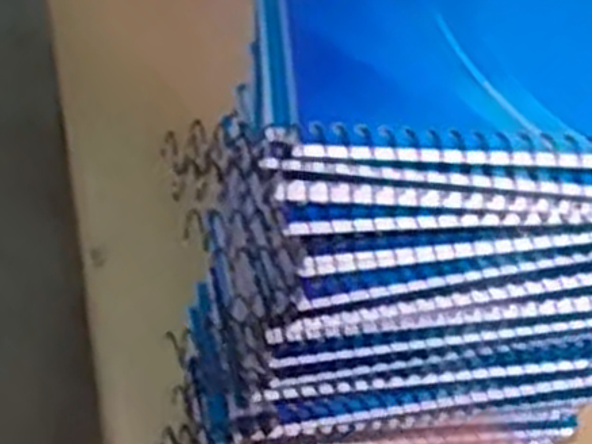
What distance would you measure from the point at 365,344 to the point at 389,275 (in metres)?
0.035

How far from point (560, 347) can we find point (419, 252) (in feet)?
0.315

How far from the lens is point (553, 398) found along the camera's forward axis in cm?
43.1

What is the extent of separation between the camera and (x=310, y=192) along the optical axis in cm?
32.8

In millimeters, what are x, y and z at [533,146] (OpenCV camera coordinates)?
(66, -21, 316)

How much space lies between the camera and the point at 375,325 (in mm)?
365

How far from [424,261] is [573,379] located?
107 mm

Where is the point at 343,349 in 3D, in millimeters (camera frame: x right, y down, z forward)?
(16, 43, 373)

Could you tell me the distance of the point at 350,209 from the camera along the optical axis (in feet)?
1.096

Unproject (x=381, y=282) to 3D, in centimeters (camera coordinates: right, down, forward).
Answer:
(2.7, 1.9, 35.0)

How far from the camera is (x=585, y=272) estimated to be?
38.0cm

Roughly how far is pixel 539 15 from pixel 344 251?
98mm

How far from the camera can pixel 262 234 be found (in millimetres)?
339

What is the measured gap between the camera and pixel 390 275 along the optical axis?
1.147 feet

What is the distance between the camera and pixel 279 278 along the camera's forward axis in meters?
0.349

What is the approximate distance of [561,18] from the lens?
14.03 inches
